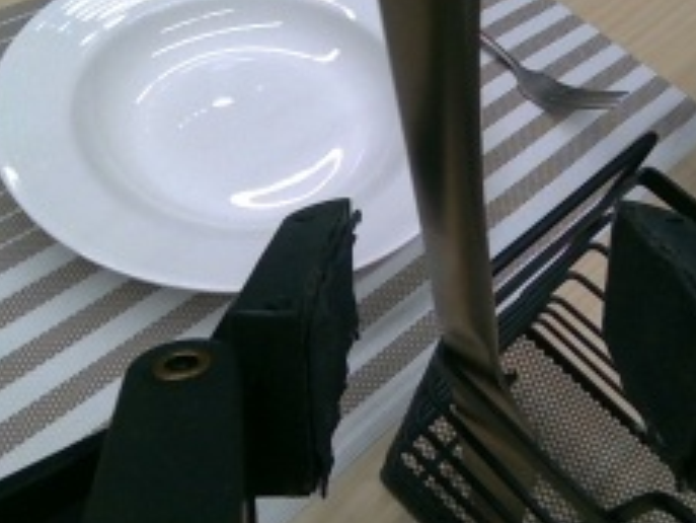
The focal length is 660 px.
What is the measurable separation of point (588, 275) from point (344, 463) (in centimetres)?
14.0

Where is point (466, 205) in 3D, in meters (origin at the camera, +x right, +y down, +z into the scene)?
(0.018, -0.008, 0.096)

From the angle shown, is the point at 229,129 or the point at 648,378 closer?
the point at 648,378

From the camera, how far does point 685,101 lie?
366 mm

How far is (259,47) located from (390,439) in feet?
0.693

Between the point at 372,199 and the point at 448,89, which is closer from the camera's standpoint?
the point at 448,89

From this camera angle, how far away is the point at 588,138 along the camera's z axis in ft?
1.127

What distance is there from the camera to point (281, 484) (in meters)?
0.083

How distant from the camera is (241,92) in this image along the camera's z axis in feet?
1.091

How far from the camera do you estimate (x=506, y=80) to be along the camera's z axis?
1.190 feet

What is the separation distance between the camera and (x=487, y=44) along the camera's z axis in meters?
0.375

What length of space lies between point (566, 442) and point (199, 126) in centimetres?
21.7

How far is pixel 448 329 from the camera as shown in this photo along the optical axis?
124 mm

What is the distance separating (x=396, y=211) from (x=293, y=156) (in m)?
0.068

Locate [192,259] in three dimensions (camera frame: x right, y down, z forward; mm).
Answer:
(-57, -1, 255)

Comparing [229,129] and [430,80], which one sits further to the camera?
[229,129]

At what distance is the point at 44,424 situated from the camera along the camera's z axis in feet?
0.834

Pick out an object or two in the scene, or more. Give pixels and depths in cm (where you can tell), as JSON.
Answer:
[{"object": "plate", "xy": [196, 98], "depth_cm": 32.8}, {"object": "knife", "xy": [439, 117], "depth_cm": 8.3}, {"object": "wire basket", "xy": [575, 463]}]
